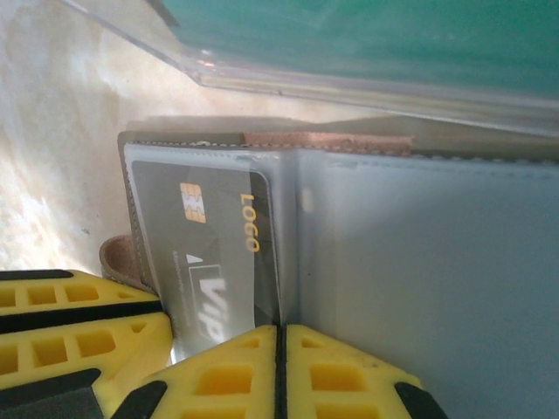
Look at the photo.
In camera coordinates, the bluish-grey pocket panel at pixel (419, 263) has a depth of 0.064 meters.
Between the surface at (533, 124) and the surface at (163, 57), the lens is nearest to the surface at (533, 124).
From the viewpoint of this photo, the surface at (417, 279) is 0.065 meters away.
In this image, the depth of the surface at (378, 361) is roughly 0.069 meters.
